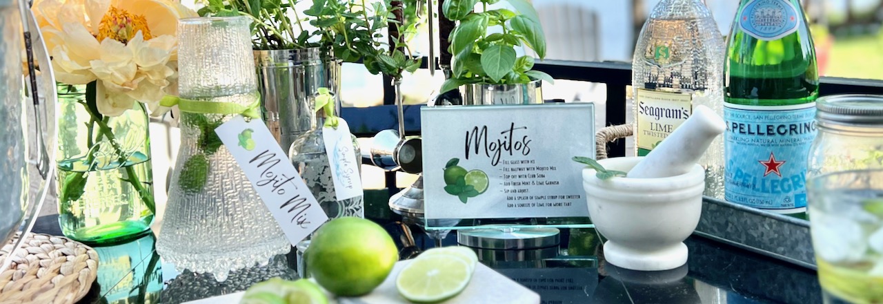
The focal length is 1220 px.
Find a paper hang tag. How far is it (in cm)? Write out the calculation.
Position in the image: (273, 177)
Edges: (232, 119), (312, 233)
Span in the image = √((312 - 232)² + (233 - 119)²) = 139 px
Physical span ≈ 12.9 cm
Distance from the camera = focal length × physical span / span in the image = 1220 × 12.9 / 139 = 113.2 cm
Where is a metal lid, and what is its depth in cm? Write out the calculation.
Position in the image: (508, 237)
Edges: (457, 238), (559, 237)
Span in the image = √((559 - 457)² + (238 - 237)²) = 102 px
Physical span ≈ 10.1 cm
Distance from the camera = focal length × physical span / span in the image = 1220 × 10.1 / 102 = 120.8 cm
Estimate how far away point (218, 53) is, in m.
1.116
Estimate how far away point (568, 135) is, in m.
1.167
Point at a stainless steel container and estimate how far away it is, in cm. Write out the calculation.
Position in the image: (293, 88)
Edges: (276, 139), (309, 48)
Span in the image = √((309 - 276)² + (139 - 48)²) = 97 px
Physical span ≈ 9.8 cm
Distance from the camera = focal length × physical span / span in the image = 1220 × 9.8 / 97 = 123.3 cm
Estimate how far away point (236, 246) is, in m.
1.128
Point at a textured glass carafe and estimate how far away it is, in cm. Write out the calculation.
Position in the image: (207, 165)
Edges: (211, 19), (218, 280)
Span in the image = √((218 - 211)² + (280 - 19)²) = 261 px
Physical span ≈ 24.3 cm
Distance from the camera = focal length × physical span / span in the image = 1220 × 24.3 / 261 = 113.6 cm
